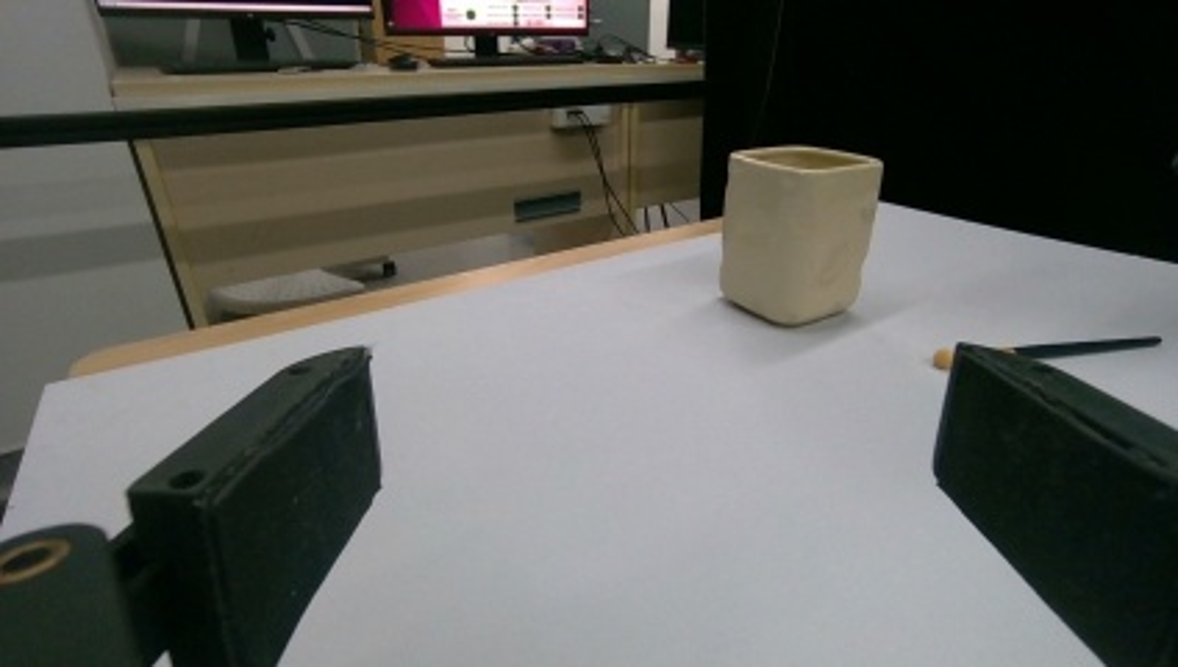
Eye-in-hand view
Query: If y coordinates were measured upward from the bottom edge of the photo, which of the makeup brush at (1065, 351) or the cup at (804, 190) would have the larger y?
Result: the cup
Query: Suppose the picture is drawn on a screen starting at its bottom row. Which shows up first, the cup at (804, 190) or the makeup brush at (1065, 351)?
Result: the makeup brush
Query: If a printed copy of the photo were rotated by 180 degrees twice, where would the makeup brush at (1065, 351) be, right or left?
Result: right
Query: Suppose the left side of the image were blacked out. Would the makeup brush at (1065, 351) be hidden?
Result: no
